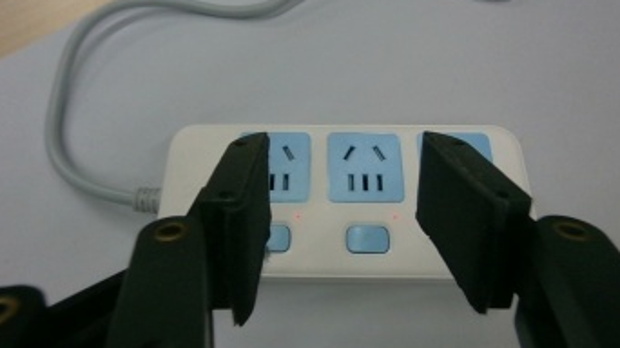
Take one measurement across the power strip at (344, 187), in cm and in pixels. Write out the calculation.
Physical size ≈ 6.9 cm
Edge pixels: (344, 125), (344, 278)
Apparent size = 278 - 125 = 153 px
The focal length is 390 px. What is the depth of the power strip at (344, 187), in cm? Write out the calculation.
Distance from the camera = focal length × physical size / apparent size = 390 × 6.9 / 153 = 17.6 cm
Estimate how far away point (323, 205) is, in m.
0.172
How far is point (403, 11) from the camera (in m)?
0.258
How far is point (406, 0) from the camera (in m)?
0.262
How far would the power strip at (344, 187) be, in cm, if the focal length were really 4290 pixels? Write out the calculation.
Distance from the camera = focal length × physical size / apparent size = 4290 × 6.9 / 153 = 193.5 cm
